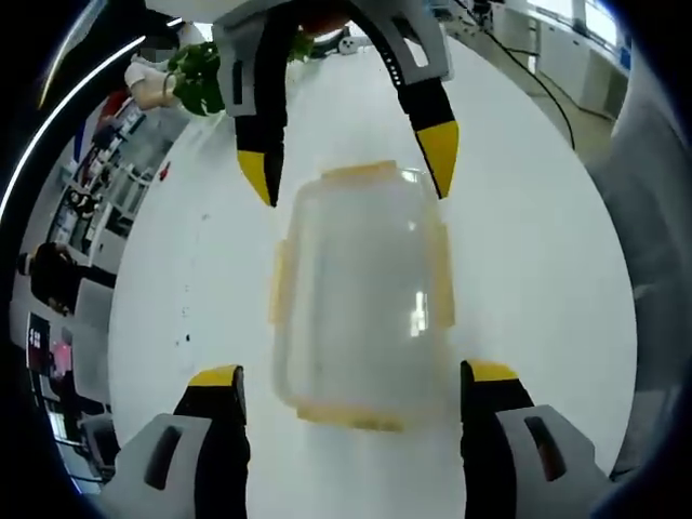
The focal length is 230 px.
point-to-point distance the point at 233,303–the white table at pixel 541,216 - 36.6 centimetres
camera range to the point at 242,187 - 33.1 centimetres
farther one between the point at 197,274 and the white table at pixel 541,216 - The point at 197,274
the point at 231,121 compared to the point at 506,243, nearer - The point at 506,243
range the point at 242,187 to the point at 197,274 - 15.6 centimetres
